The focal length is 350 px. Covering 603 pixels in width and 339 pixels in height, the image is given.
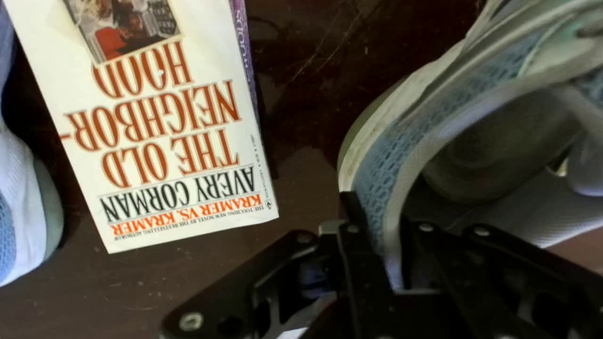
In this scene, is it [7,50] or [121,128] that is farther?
[7,50]

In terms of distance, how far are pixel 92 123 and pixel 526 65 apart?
7.87 inches

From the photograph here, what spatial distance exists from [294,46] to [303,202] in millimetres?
110

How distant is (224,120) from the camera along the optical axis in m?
0.189

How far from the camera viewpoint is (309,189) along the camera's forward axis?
25.6 centimetres

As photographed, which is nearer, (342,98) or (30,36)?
(30,36)

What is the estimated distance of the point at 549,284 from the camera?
0.098 m

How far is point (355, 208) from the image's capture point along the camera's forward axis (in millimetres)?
149

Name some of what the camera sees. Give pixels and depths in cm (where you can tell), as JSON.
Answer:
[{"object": "table", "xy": [301, 193], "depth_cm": 25.6}, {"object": "blue shoe", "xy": [471, 118]}, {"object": "matching shoe", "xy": [23, 212], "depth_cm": 22.1}]

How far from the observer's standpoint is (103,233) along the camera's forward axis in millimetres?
206

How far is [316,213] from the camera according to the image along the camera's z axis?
0.858 feet

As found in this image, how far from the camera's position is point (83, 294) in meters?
0.275

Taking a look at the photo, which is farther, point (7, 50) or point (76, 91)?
point (7, 50)

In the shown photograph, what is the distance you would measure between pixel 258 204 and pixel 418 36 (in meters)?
0.150

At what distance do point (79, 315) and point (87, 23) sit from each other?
0.232 meters

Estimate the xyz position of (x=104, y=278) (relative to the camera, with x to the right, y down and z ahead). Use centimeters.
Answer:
(-15.6, 8.4, 27.1)

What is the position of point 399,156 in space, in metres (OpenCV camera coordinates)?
(0.036, -0.006, 0.129)

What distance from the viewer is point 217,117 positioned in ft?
0.617
